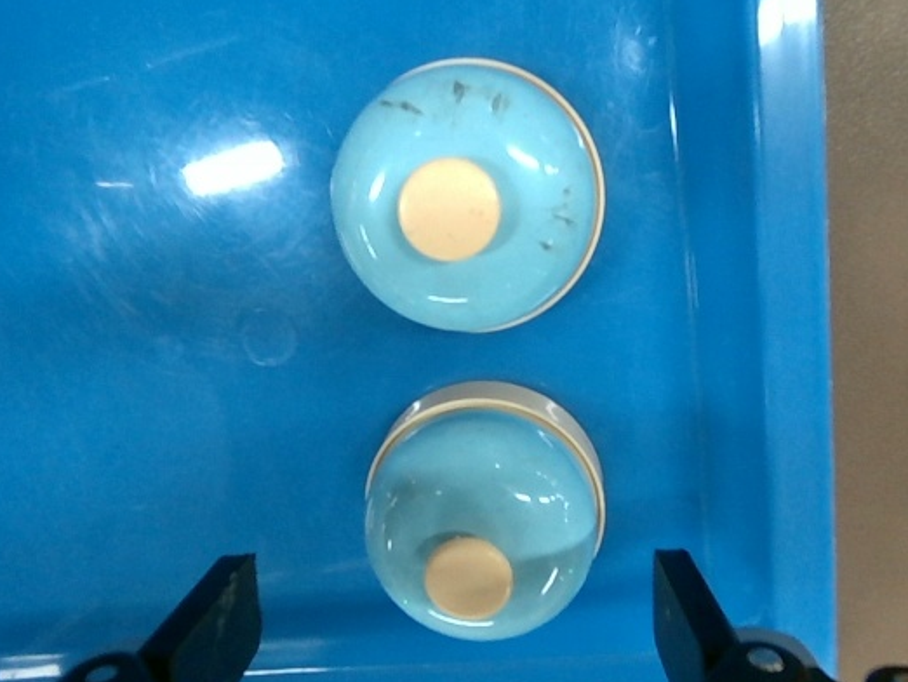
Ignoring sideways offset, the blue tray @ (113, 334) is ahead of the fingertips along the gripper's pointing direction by 32mm.
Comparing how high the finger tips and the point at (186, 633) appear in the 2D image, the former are higher.
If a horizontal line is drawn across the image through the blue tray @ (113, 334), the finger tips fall below it.
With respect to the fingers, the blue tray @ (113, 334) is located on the left.
